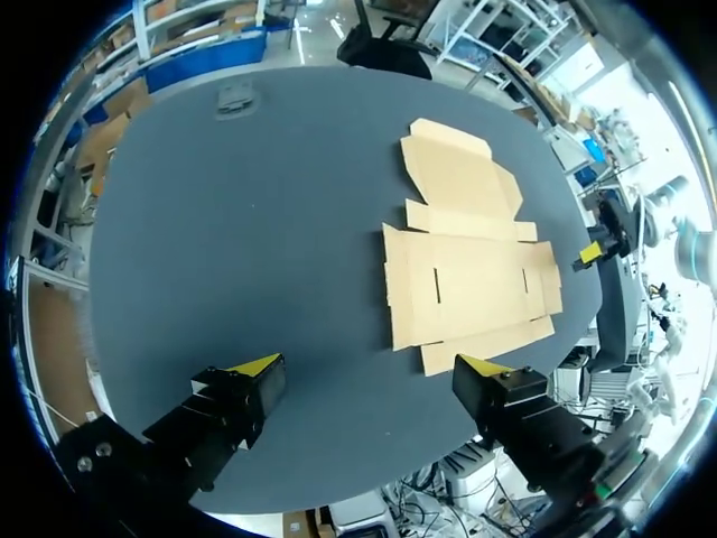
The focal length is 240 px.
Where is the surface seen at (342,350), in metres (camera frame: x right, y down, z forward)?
(-0.028, 0.077, 0.239)

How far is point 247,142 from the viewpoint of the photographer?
25.3 centimetres

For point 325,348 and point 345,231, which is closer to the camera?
point 325,348

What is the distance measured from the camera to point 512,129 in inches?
18.75

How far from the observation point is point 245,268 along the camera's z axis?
0.740ft

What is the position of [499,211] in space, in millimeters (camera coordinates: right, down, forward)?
(229, -116, 358)

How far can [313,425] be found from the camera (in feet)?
0.694

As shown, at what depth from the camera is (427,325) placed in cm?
27.1

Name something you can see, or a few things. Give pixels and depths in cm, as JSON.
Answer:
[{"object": "box", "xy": [465, 263], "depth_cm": 30.9}]

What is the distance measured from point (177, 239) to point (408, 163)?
0.328 meters

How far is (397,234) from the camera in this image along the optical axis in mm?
283

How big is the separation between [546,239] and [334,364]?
482 millimetres

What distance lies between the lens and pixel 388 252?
27.2 cm

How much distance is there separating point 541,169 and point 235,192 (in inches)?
28.02

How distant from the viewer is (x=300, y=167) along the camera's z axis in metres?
0.268

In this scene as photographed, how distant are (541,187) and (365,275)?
526mm

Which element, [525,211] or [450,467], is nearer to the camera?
[525,211]

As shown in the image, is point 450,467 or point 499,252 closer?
point 499,252
